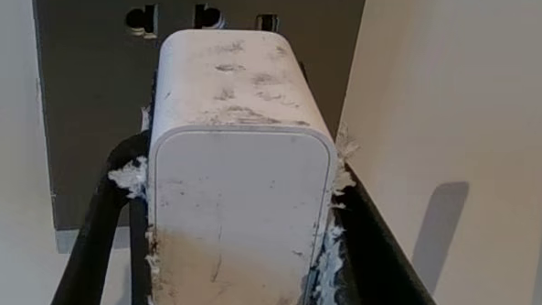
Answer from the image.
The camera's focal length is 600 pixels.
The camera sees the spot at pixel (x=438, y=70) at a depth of 18.3 cm.
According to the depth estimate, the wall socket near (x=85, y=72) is 14.5 cm from the camera.
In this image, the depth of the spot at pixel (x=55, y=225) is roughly 16.9 cm.
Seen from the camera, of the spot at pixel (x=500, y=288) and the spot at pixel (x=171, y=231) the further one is the spot at pixel (x=500, y=288).
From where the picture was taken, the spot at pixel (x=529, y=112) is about 20.0 cm away.
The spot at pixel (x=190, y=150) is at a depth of 9.1 cm.
